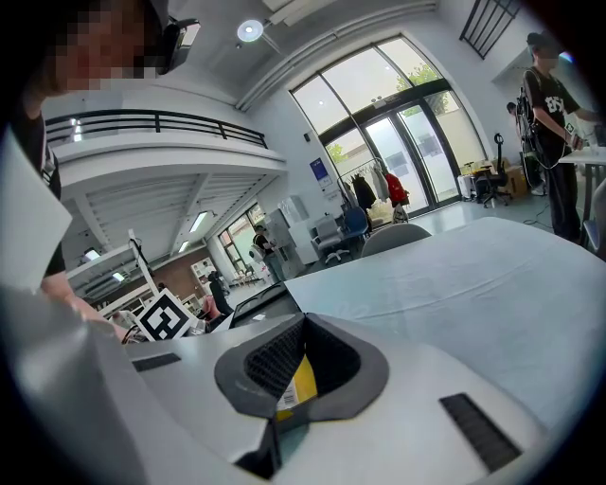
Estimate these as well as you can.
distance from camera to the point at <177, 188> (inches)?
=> About 79.3in from the camera.
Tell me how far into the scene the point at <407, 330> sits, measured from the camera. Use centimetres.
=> Roughly 21.8cm from the viewpoint.
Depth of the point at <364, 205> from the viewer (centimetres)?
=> I'd estimate 285.1cm.
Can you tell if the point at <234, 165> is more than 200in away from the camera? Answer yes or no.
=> No
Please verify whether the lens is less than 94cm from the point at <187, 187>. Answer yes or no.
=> No
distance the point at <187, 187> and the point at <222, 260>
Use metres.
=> Approximately 3.782m.
